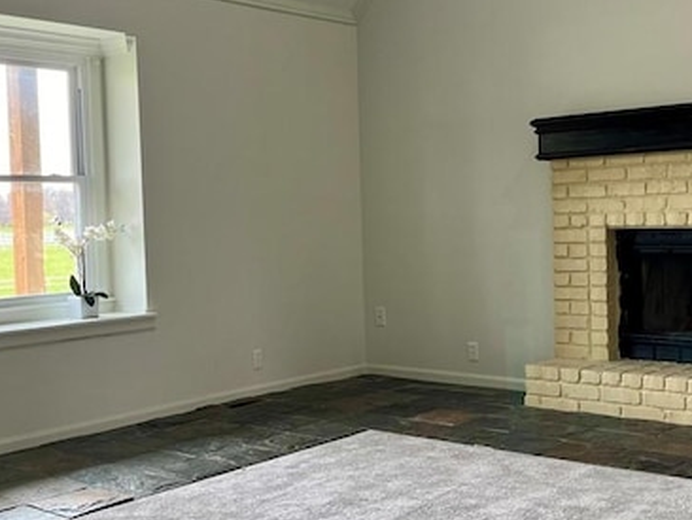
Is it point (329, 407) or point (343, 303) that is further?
point (343, 303)

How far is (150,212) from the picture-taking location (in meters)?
5.25

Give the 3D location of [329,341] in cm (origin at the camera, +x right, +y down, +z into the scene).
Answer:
(-11, 53, 636)

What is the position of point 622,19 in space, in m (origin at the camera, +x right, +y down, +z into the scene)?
(1.49, -1.30, 5.34)

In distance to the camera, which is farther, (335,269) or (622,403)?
(335,269)

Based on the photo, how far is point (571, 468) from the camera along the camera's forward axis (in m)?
4.11

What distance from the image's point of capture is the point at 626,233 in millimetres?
5491

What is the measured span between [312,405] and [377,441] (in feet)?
3.06

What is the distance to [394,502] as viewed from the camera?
3.68m

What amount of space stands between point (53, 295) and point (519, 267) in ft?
8.76

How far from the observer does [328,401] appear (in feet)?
18.4

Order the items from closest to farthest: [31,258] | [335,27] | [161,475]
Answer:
[161,475], [31,258], [335,27]

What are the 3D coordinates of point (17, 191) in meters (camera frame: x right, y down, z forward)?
(-1.72, -0.36, 5.00)

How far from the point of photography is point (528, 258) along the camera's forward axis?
227 inches

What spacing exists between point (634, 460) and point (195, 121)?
2928mm

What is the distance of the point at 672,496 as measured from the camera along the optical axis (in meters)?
3.66

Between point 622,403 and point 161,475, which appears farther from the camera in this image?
point 622,403

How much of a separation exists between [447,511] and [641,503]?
692 mm

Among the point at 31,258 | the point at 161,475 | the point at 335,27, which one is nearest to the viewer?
the point at 161,475

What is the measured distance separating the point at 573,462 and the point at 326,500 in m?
1.14

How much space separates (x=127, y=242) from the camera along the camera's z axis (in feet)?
17.4

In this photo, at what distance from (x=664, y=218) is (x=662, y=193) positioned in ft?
0.42

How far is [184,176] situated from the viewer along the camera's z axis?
543 cm
